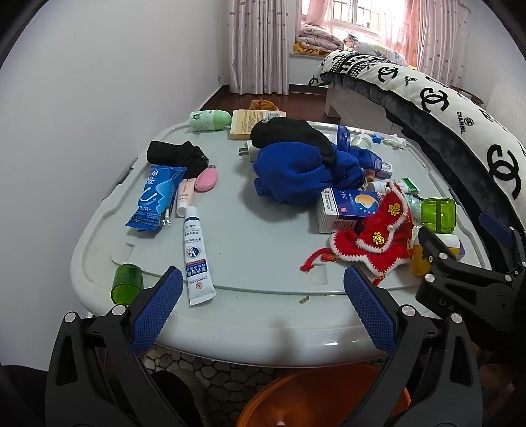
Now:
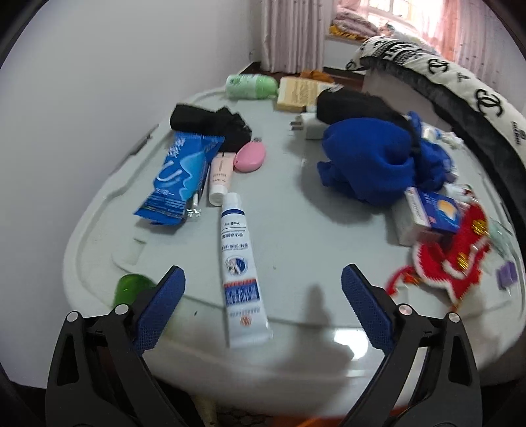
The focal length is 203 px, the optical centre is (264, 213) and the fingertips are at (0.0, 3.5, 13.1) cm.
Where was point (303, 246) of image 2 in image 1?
[241, 239]
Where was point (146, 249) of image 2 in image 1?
[135, 249]
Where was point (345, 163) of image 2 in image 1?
[267, 177]
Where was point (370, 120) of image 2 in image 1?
[285, 143]
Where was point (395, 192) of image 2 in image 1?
[304, 193]
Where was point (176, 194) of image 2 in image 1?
[154, 209]
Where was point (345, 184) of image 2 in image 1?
[270, 193]
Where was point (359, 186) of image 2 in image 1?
[277, 193]
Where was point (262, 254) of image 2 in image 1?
[211, 245]
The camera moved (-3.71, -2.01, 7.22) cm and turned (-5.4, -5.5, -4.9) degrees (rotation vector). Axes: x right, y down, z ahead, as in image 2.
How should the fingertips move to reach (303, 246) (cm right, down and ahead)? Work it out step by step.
Same point in image 1: (241, 239)
Lens distortion: small
Corrected for the turn = (241, 239) rotated by (5.4, 5.5, 4.9) degrees = (259, 218)
Parallax in x = 259 - 303 = -44 px
Pixels from centre = 259 - 264 = -5 px
Depth = (focal length * move right - pixels from centre * move ahead) / parallax = (203 * (-3.71) - (-5) * 7.22) / (-44) = (-753.13 - (-36.1)) / (-44) = -717.03 / (-44) = 16.3 cm
Right of the camera = (x - centre x) * depth / focal length = (303 - 264) * 16.3 / 203 = 3.1 cm
Down from the camera = (y - centre y) * depth / focal length = (246 - 213) * 16.3 / 203 = 2.6 cm
Offset = (right, down, depth) - fingertips = (3.1, 2.6, 16.3) - (0.0, 3.5, 13.1) = (3.1, -0.9, 3.2) cm
If I closed now, would that point be between the fingertips? no
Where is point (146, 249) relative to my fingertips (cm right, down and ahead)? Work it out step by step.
Same point in image 1: (135, 249)
Lens distortion: significant, but it mostly cancels in the depth
Corrected for the turn = (135, 249) rotated by (5.4, 5.5, 4.9) degrees = (160, 219)
Parallax in y = 219 - 249 = -30 px
Pixels from centre = 219 - 213 = 6 px
Depth = (focal length * move down - pixels from centre * move ahead) / parallax = (203 * (-2.01) - 6 * 7.22) / (-30) = (-408.03 - 43.32) / (-30) = -451.35 / (-30) = 15.0 cm
Right of the camera ≈ -10.1 cm
Down from the camera ≈ 3.0 cm
Offset = (right, down, depth) - fingertips = (-10.1, 3.0, 15.0) - (0.0, 3.5, 13.1) = (-10.1, -0.5, 1.9) cm
If I closed now, would that point be between the fingertips? no
